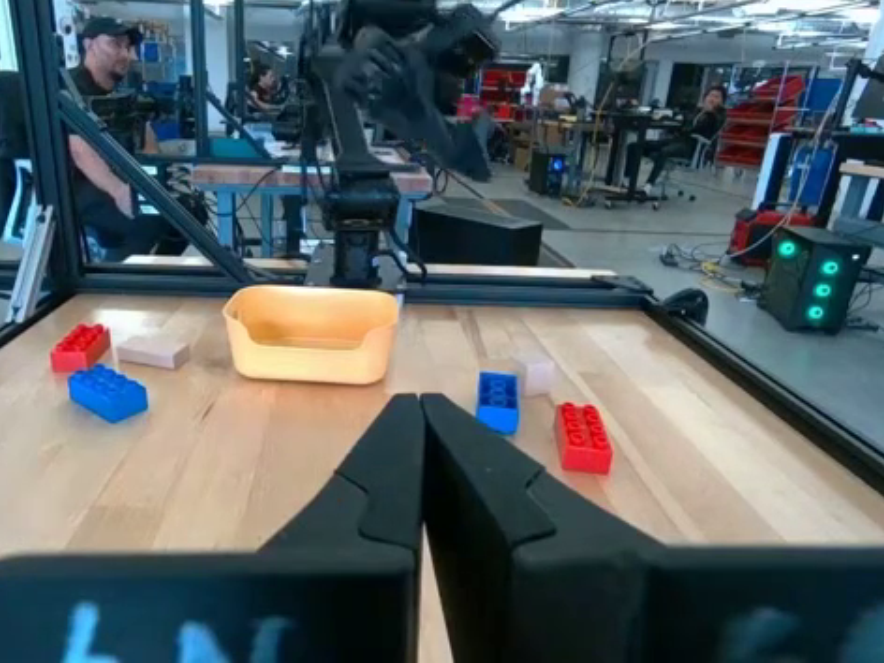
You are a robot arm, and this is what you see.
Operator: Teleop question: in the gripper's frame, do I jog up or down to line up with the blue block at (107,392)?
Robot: down
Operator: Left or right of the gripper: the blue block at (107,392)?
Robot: left
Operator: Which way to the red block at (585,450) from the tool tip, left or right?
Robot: right
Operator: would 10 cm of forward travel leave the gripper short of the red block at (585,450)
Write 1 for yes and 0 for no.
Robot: 1
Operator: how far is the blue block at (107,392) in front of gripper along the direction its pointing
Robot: 32.6 cm
